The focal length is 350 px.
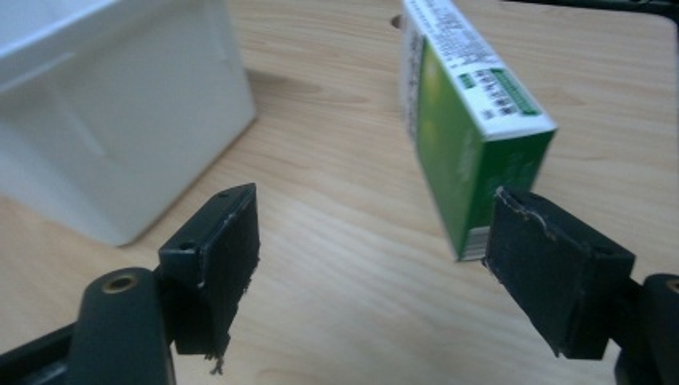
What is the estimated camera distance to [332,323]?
182 millimetres

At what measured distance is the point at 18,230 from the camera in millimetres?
248

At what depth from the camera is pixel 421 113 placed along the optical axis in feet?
0.71

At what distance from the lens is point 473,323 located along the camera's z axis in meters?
0.17

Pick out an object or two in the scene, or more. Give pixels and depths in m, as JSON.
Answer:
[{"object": "box", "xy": [468, 137], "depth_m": 0.149}]

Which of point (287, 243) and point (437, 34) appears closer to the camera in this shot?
point (437, 34)

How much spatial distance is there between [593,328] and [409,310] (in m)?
0.12

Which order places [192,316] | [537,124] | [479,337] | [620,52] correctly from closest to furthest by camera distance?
[192,316], [537,124], [479,337], [620,52]

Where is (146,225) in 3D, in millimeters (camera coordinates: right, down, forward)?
(-128, 22, 230)

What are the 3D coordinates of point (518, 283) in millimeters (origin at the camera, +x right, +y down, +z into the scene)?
(44, 23, 86)

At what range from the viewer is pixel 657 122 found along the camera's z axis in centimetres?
25.8

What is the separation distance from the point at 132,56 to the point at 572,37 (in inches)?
15.46

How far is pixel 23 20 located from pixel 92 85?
8.65 inches

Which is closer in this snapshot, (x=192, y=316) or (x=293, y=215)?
(x=192, y=316)

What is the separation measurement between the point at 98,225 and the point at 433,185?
0.20 metres

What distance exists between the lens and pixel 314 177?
0.26 metres

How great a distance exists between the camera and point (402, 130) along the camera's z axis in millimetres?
280

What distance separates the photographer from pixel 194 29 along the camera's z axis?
0.22m
